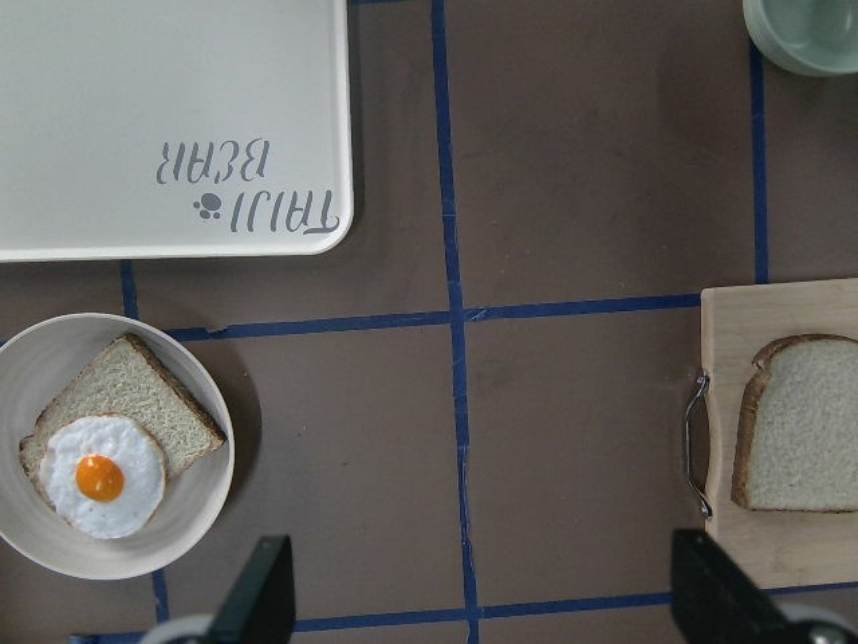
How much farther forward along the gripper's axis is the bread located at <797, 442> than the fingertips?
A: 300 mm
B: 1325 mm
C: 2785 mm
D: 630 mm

A

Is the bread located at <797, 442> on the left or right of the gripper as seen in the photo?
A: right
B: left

A

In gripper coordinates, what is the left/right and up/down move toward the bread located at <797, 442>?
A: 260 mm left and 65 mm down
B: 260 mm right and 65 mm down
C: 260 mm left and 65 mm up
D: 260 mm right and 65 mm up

B

